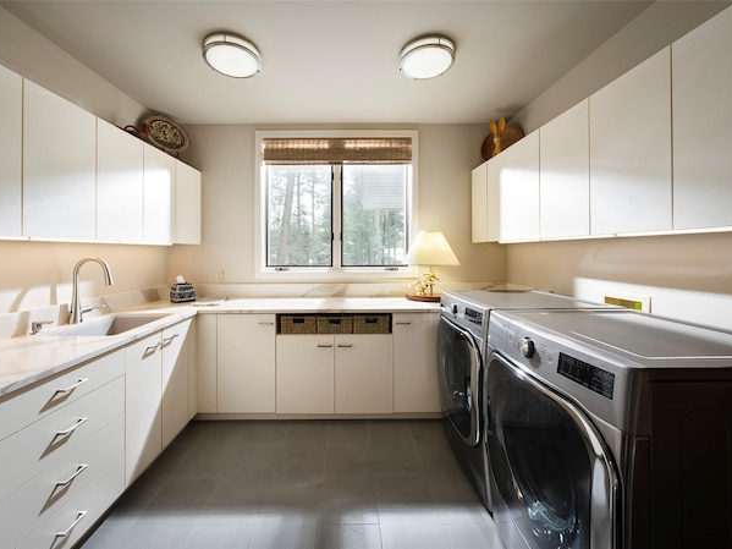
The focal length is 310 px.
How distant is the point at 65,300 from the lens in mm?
1895

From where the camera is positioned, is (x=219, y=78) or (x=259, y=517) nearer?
(x=259, y=517)

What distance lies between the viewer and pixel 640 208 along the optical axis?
3.76ft

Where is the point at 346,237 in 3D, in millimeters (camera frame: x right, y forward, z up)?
(-182, 2997, 350)

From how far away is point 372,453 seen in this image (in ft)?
6.47

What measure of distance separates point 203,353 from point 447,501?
1827 mm

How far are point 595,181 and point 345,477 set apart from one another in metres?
1.95

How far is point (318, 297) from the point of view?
2.85 m

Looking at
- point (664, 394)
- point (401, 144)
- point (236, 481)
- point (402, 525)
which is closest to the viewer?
point (664, 394)

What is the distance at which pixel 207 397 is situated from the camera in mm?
2302

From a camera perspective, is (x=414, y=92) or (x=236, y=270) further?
(x=236, y=270)

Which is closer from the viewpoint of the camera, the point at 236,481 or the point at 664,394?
the point at 664,394

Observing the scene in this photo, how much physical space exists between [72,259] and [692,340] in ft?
9.59

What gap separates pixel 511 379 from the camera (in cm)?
113

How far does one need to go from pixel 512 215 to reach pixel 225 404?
7.96 ft

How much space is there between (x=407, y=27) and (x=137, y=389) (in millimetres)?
2341

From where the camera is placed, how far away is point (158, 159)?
2.28 m

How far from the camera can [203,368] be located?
7.53ft

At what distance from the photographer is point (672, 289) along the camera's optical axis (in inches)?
51.7

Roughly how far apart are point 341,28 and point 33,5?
4.88ft

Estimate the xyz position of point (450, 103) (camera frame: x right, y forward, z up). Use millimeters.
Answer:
(669, 2469, 1352)

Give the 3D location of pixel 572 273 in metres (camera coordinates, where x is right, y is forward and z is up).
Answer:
(1.31, 1.96, 0.01)

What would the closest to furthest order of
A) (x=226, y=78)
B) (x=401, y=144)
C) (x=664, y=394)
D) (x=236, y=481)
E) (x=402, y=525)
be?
(x=664, y=394)
(x=402, y=525)
(x=236, y=481)
(x=226, y=78)
(x=401, y=144)
